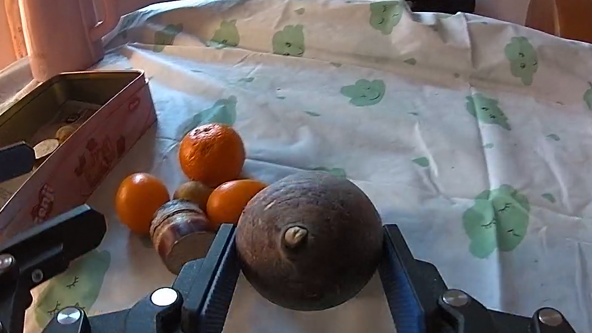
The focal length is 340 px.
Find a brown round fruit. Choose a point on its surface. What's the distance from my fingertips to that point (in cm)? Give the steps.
Where the fingertips would meet: pixel (309, 237), depth: about 12.9 cm
Brown round fruit: pixel (307, 235), depth: about 8.8 cm
Forward = object depth - fingertip depth = 8.8 - 12.9 = -4.1 cm
Right of the fingertips: about -0.1 cm
Down from the fingertips: about -1.2 cm
Distance = sqrt(forward^2 + right^2 + down^2) = sqrt((-4.1)^2 + (-0.1)^2 + (-1.2)^2) = 4.3 cm
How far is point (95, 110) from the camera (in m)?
0.317
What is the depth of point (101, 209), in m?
0.203
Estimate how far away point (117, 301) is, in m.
0.146
